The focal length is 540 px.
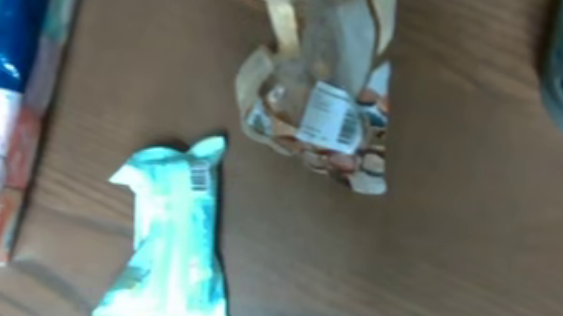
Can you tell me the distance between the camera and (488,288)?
37.7cm

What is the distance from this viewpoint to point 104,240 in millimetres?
373

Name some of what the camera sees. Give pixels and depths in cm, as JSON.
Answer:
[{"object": "mint-green packet", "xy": [169, 253], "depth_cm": 33.2}]

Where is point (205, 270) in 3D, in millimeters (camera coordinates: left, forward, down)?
(49, 343, 71)

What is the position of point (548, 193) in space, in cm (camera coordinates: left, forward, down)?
(-18.6, 39.0, 2.5)

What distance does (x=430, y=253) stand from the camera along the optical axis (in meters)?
0.380

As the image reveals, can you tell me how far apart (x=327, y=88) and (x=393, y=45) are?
79 millimetres

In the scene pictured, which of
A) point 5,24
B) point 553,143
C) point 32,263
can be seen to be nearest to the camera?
point 5,24

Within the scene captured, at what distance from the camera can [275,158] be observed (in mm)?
387

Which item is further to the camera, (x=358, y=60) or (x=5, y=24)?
(x=358, y=60)

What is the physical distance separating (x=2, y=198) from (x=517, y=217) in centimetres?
34.5

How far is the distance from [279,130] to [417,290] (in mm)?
144

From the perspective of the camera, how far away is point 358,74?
390 millimetres

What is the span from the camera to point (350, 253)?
0.378 m

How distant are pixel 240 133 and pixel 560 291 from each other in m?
0.242

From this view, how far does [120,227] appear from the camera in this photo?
0.375m

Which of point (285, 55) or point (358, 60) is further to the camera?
point (358, 60)

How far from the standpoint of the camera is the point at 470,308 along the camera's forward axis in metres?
0.374
